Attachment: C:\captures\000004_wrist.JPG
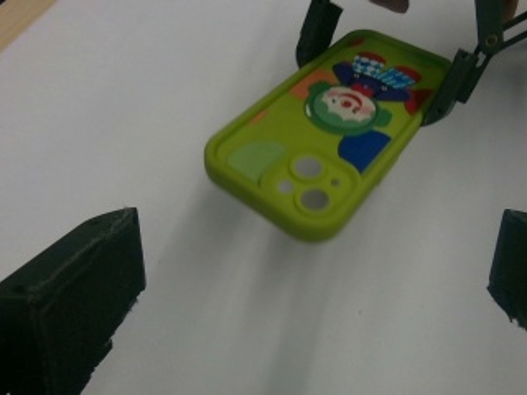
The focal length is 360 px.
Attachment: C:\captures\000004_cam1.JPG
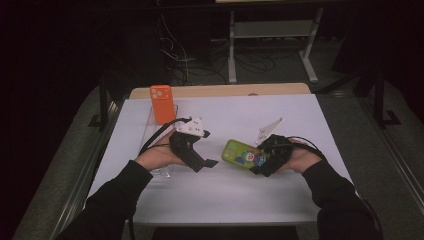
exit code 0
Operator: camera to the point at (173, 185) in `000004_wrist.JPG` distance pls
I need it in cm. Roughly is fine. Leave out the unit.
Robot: 26
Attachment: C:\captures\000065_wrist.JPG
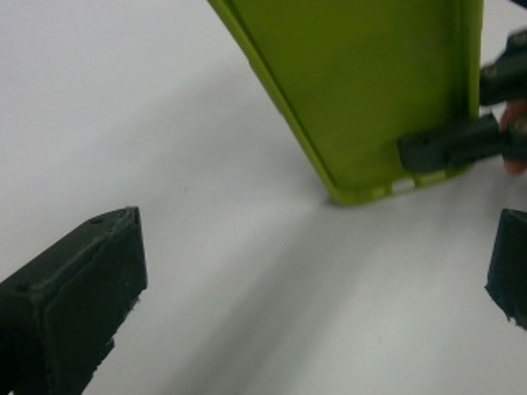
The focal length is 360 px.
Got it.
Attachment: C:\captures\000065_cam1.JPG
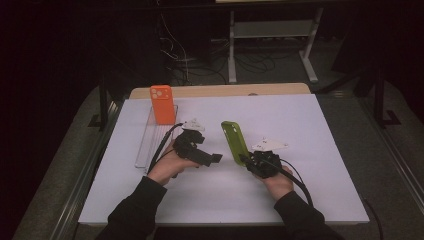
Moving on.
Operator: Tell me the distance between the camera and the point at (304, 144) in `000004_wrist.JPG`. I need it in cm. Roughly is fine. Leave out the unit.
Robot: 17
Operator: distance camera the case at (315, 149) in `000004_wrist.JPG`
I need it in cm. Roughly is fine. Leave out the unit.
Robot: 17
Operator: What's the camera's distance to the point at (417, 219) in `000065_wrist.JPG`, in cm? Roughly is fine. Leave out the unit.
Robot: 21
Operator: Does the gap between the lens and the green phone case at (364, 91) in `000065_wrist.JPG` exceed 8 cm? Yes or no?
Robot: yes
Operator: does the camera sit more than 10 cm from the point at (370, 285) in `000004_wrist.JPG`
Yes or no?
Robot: yes
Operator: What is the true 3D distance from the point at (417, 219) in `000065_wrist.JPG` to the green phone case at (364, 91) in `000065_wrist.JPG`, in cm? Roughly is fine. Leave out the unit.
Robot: 10
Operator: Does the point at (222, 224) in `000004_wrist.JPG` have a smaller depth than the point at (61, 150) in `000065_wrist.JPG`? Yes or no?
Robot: no
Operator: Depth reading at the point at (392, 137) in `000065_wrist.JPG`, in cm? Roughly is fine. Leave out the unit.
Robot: 16
